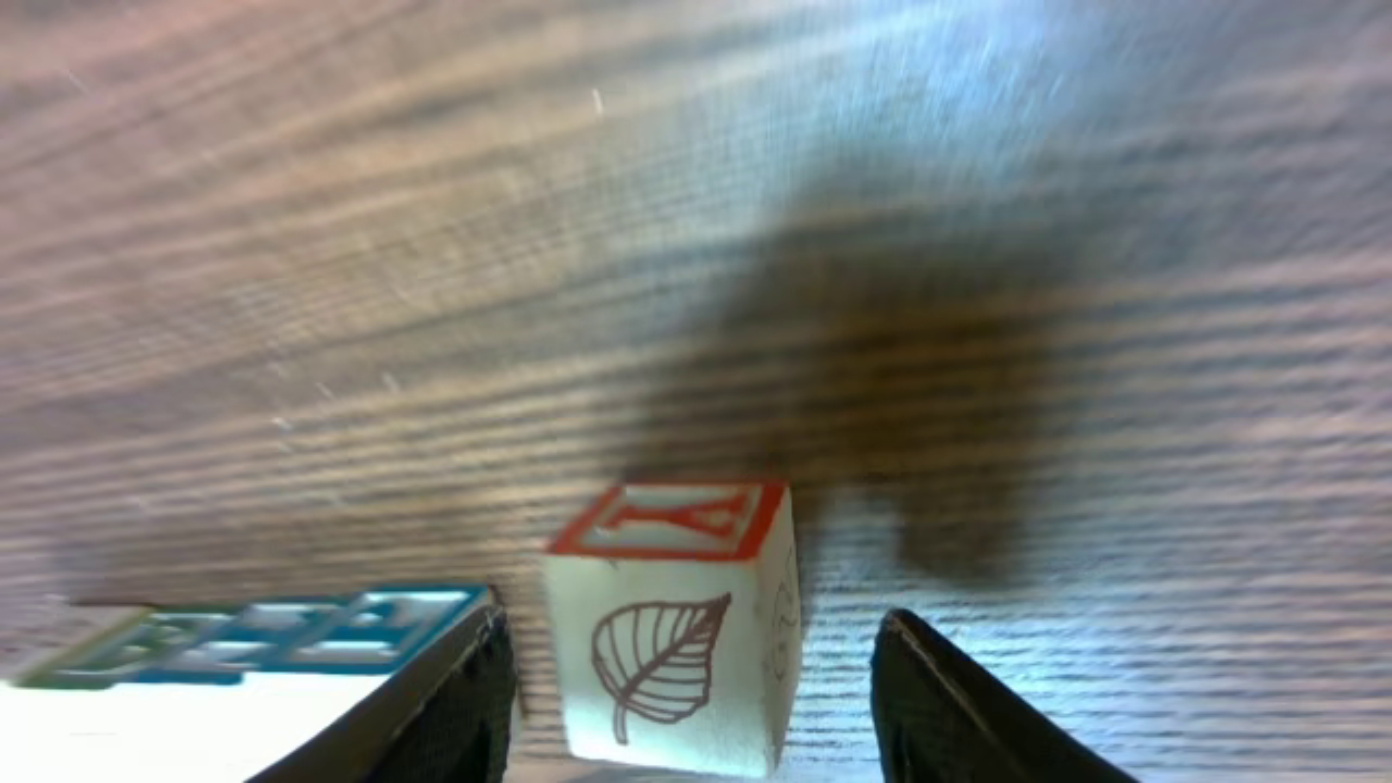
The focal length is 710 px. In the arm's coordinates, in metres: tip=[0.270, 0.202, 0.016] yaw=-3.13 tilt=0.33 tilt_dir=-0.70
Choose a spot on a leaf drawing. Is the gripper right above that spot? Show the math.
Leaf drawing: pixel (655, 638)
Where the gripper would land: (688, 647)
Gap right in the picture ≈ -0.002 m
Gap up in the picture ≈ 0.006 m
Picture right, in the arm's axes = (cos(yaw), sin(yaw)) = (cos(-3.13), sin(-3.13)) = (-1.000, -0.012)
Picture up, in the arm's axes = (-sin(yaw), cos(yaw)) = (0.012, -1.000)
Move = gap right × picture right + gap up × picture up = -0.002 × (-1.000, -0.012) + 0.006 × (0.012, -1.000) = (0.002, -0.006) m
Goal = tip + move = (0.270, 0.202) + (0.002, -0.006) = (0.272, 0.196) m
Length of the move = √(0.002² + (-0.006)²) = 0.006 m
Lined up (within 0.02 m)? 0.006 < 0.02, so yes
